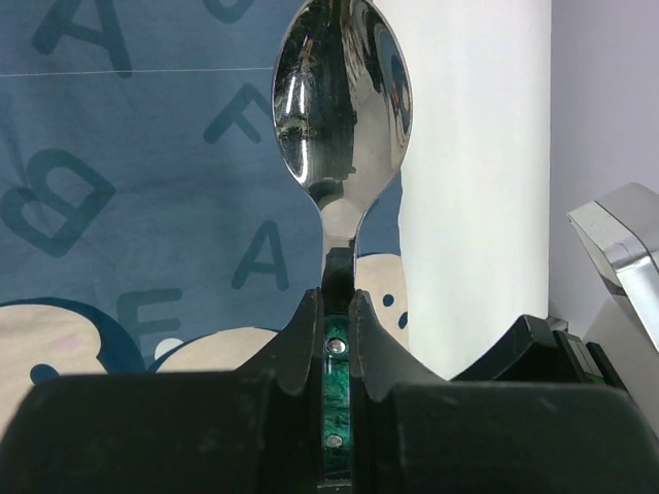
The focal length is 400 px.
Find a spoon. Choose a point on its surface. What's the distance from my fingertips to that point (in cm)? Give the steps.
Where the fingertips would meet: at (337, 299), depth ≈ 14.9 cm
Spoon: at (342, 98), depth ≈ 11.9 cm
Forward = object depth - fingertip depth = 11.9 - 14.9 = -3.0 cm
Right of the fingertips ≈ 0.1 cm
Down from the fingertips ≈ -6.3 cm
Straight-line distance = √(forward² + right² + down²) = √((-3.0)² + 0.1² + (-6.3)²) = 7.0 cm
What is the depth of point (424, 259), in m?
0.431
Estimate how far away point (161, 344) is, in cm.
28.9
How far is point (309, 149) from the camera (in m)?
0.124
